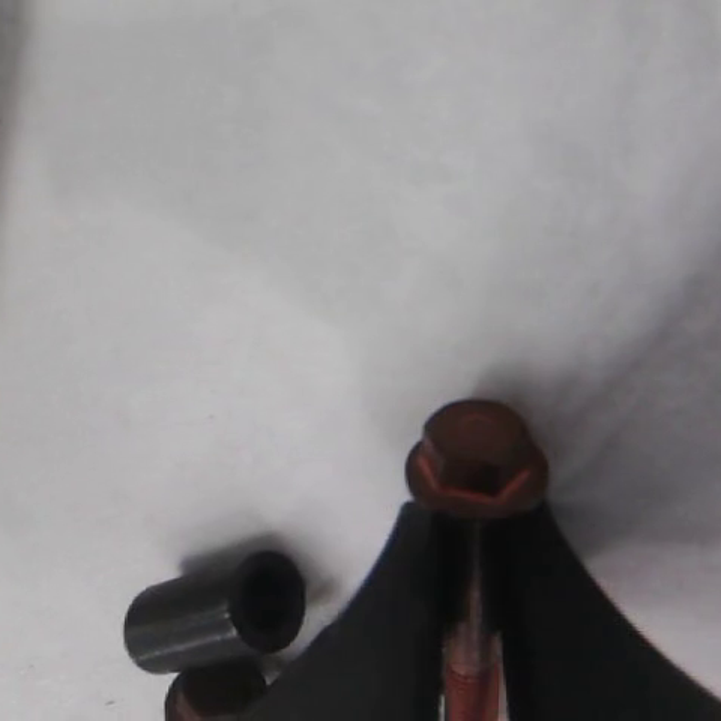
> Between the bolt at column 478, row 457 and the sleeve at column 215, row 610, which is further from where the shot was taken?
the sleeve
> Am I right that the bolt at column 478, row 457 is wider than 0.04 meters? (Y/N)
N
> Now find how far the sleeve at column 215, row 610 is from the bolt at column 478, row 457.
0.061 meters
